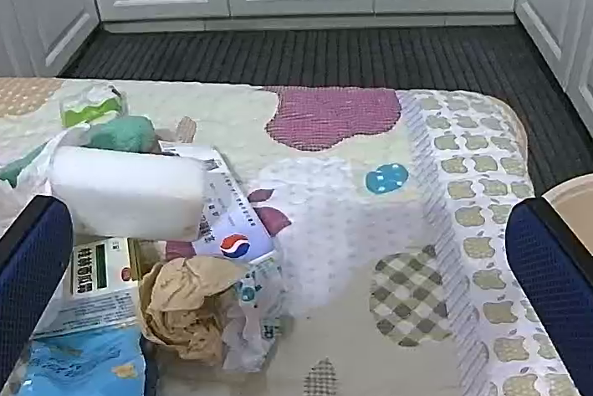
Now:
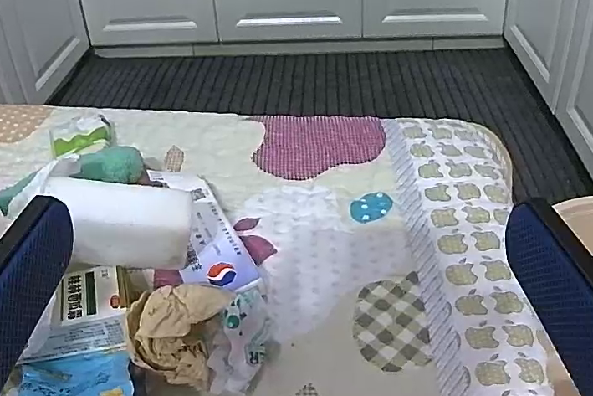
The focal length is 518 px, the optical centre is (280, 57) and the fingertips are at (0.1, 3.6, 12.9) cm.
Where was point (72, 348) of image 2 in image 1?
[82, 323]
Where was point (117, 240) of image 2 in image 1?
[128, 212]
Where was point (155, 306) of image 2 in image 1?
[168, 279]
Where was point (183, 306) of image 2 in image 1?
[196, 279]
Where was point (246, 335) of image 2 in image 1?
[261, 308]
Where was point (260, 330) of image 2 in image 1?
[275, 303]
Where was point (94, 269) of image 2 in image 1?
[104, 241]
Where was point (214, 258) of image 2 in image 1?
[227, 229]
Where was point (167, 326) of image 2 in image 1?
[180, 299]
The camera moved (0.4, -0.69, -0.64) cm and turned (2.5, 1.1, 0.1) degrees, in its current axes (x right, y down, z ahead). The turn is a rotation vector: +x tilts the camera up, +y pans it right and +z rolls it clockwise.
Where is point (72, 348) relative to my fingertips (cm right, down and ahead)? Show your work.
Same point in image 1: (82, 323)
Lens distortion: too large to triangulate
Estimated depth ~ 24.1 cm
Right of the camera ~ -11.7 cm
Down from the camera ~ 16.4 cm
Offset = (right, down, depth) - fingertips = (-11.7, 16.4, 24.1) - (0.1, 3.6, 12.9) = (-11.8, 12.8, 11.2) cm
Between the fingers? no
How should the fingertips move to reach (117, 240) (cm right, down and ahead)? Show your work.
Same point in image 1: (128, 212)
Lens distortion: too large to triangulate
Estimated depth ~ 28.9 cm
Right of the camera ~ -9.9 cm
Down from the camera ~ 11.1 cm
Offset = (right, down, depth) - fingertips = (-9.9, 11.1, 28.9) - (0.1, 3.6, 12.9) = (-10.0, 7.5, 16.0) cm
Between the fingers? no
